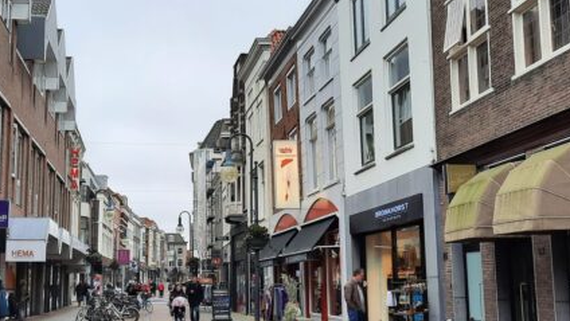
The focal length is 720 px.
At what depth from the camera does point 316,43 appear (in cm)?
2331

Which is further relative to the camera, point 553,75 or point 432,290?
point 432,290

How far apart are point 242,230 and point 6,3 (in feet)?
56.4

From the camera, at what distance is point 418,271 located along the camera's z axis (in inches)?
619

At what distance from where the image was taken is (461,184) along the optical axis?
1339 cm

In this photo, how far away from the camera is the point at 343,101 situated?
2032 cm

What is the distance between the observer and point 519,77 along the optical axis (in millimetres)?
11768

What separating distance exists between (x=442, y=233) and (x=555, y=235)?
12.2 ft

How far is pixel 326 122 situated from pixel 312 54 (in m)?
2.76

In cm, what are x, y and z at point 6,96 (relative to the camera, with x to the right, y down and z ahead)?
(-949, -221, 2364)

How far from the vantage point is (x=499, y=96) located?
1243 cm

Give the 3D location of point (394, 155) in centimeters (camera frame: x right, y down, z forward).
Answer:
(247, -12, 1680)

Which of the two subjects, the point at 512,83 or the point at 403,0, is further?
the point at 403,0

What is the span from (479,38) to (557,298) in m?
4.98

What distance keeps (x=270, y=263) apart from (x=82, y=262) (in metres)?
24.1

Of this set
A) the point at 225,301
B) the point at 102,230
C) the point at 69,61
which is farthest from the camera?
the point at 102,230

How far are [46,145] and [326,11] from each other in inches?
715

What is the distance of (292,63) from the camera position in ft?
87.4

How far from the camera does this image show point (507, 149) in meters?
12.0

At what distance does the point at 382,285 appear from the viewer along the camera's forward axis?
18041 millimetres

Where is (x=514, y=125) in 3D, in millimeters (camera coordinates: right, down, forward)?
(3579, -544, 11829)

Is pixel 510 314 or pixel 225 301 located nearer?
pixel 510 314

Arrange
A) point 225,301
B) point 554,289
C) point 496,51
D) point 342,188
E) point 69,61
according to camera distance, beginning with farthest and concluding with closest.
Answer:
point 69,61, point 225,301, point 342,188, point 496,51, point 554,289
